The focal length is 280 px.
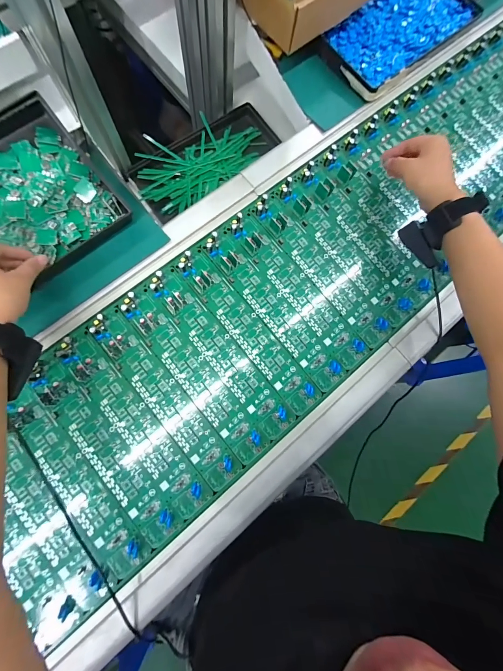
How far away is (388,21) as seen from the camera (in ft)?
1.606

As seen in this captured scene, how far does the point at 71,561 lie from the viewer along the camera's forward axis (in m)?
0.336

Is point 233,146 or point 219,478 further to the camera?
point 233,146

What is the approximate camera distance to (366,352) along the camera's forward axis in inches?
16.14

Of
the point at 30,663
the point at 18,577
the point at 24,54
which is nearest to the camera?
the point at 30,663

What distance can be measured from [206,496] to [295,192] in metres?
0.450

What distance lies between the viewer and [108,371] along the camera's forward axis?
14.76 inches

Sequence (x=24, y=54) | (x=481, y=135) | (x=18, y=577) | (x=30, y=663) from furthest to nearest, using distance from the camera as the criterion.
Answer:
(x=481, y=135), (x=24, y=54), (x=18, y=577), (x=30, y=663)

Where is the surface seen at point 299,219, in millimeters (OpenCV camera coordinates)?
(74, -179, 435)

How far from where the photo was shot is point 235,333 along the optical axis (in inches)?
15.65

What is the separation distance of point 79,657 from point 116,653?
0.038 meters

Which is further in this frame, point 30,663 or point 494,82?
point 494,82

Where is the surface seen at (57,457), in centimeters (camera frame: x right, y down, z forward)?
(-24.2, 15.1, 35.2)

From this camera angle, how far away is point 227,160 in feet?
1.756

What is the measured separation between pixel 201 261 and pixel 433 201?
1.021ft

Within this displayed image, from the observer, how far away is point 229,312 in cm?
40.2

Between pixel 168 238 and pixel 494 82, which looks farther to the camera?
pixel 494 82

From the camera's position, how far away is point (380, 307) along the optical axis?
16.60 inches

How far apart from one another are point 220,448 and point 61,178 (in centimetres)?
40.2

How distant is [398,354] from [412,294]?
0.330 feet

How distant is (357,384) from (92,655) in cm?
43.2

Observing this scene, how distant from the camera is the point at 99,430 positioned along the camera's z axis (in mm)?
361

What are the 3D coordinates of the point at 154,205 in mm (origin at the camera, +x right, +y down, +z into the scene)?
(-173, -233, 505)
